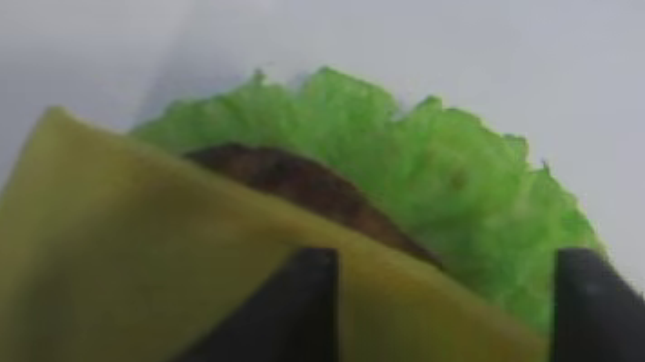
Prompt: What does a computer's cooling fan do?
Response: It moves air over hot parts to keep them from overheating.

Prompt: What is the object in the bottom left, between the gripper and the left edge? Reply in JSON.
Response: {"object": "yellow cheese slice"}

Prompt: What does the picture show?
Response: A blurry close-up of a yellow cheese slice and a brown patty on ruffled green lettuce, on a pale surface, with dark gripper fingers at the bottom.

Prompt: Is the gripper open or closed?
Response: The gripper is open.

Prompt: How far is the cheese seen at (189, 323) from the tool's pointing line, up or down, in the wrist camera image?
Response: 0.011 meters down.

